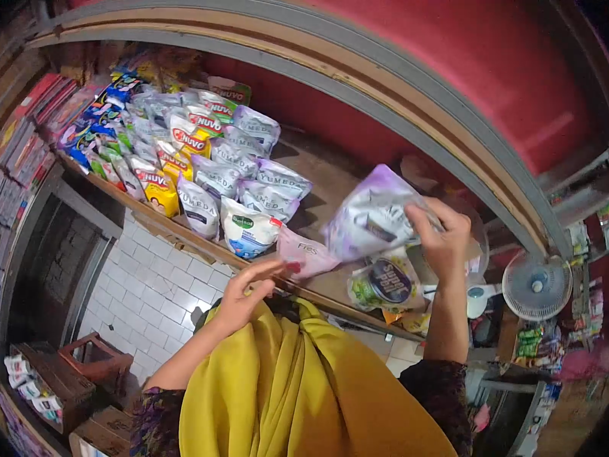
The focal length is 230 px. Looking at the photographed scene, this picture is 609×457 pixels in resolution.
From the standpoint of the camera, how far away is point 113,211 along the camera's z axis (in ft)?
3.719

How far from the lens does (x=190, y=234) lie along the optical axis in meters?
0.565

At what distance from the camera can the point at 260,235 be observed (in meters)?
0.489

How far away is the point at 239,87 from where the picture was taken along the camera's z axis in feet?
1.777

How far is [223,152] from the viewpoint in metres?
0.504

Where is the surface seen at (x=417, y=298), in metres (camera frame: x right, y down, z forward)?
(0.248, 0.152, 0.450)

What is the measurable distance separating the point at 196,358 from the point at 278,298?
0.310 m

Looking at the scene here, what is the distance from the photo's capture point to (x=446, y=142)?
11.36 inches

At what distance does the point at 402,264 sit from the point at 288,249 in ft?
0.808

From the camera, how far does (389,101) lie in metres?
0.273

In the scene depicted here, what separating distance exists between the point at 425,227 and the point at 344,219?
0.119 metres

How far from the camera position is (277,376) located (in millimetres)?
215

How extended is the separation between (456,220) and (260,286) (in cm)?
27.2

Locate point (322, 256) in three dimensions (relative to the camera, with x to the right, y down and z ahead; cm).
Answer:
(3.7, 5.7, 47.7)

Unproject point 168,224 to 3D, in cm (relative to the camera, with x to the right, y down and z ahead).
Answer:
(-36.9, -1.1, 55.9)

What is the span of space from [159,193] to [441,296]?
0.594 m

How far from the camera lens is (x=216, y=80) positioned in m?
0.520
